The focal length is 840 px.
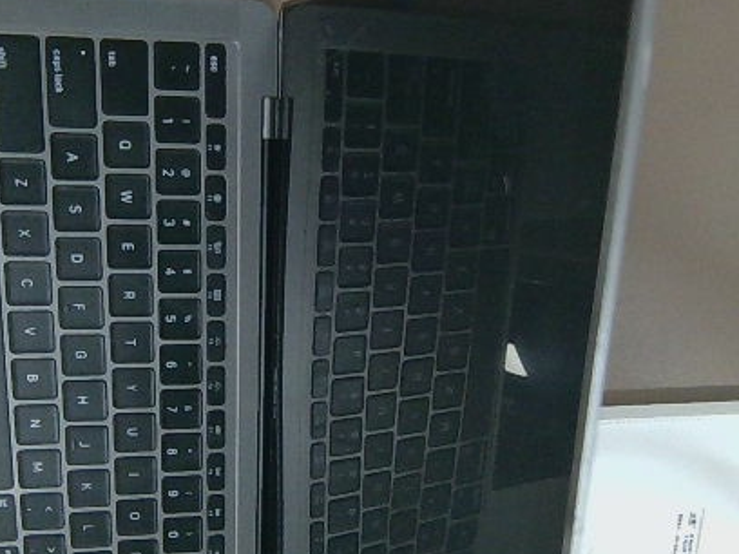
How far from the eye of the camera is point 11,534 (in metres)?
0.337

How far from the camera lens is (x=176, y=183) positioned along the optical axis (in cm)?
31.9

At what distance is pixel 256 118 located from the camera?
12.57 inches

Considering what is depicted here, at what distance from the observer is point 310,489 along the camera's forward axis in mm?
316

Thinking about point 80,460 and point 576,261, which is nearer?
point 576,261

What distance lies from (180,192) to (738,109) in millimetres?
232

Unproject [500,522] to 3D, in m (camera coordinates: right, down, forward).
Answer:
(0.027, 0.050, 0.171)

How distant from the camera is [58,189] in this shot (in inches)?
12.22

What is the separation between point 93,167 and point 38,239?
35 millimetres

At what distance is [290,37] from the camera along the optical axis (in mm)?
302

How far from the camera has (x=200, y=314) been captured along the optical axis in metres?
0.331

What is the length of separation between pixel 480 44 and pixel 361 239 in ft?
0.294

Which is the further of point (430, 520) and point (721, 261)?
point (721, 261)

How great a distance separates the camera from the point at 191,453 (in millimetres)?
344

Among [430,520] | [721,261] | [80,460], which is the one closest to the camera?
[430,520]

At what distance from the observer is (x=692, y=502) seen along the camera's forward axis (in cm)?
38.7

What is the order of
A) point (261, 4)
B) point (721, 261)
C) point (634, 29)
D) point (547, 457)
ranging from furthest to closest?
point (721, 261) → point (261, 4) → point (547, 457) → point (634, 29)

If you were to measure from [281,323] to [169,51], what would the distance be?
0.365 ft

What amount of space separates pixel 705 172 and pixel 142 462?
0.869 ft

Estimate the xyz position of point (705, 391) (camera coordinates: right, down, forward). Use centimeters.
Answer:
(15.2, 5.2, 38.7)

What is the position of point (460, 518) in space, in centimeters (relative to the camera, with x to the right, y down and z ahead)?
(2.1, 5.5, 19.0)

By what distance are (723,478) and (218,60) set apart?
28.7cm

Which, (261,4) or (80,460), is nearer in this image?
(261,4)
